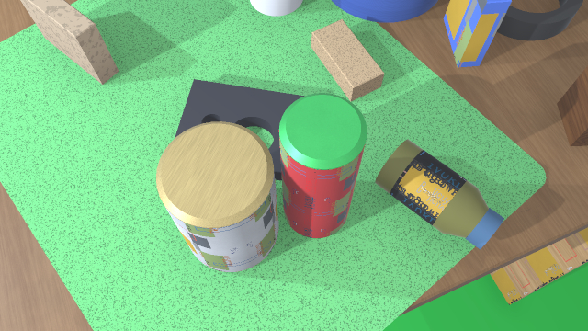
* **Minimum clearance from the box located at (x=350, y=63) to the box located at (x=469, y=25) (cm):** 7.7
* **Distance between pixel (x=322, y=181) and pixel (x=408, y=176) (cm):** 10.7
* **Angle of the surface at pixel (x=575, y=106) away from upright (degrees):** 0
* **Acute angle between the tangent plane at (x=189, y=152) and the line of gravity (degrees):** 90
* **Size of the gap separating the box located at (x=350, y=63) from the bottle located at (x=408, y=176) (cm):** 6.9
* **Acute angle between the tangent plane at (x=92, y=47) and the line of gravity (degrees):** 0
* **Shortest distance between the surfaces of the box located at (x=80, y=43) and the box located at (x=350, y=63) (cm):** 18.4
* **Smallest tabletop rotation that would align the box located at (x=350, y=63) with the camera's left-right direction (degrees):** 61
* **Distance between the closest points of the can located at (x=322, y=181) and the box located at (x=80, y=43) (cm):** 20.3
